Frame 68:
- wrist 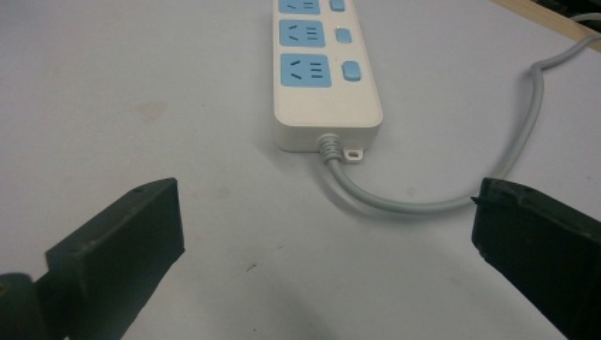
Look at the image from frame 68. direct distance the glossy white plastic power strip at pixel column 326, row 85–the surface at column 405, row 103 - 77 millimetres
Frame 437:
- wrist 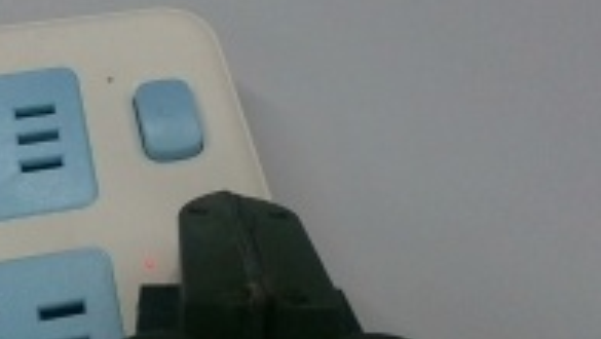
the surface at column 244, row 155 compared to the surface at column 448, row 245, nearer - the surface at column 244, row 155
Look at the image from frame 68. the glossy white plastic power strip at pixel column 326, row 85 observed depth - 208 millimetres
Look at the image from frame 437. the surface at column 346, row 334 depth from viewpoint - 76 millimetres
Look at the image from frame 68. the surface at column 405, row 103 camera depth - 246 millimetres
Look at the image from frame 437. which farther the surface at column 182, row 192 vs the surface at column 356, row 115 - the surface at column 356, row 115
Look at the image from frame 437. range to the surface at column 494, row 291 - 156 millimetres
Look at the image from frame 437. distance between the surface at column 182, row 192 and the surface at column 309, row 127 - 59 millimetres
